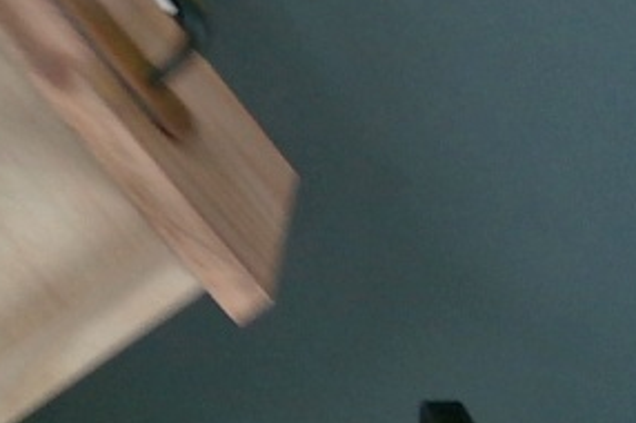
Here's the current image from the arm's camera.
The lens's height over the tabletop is 55 centimetres.
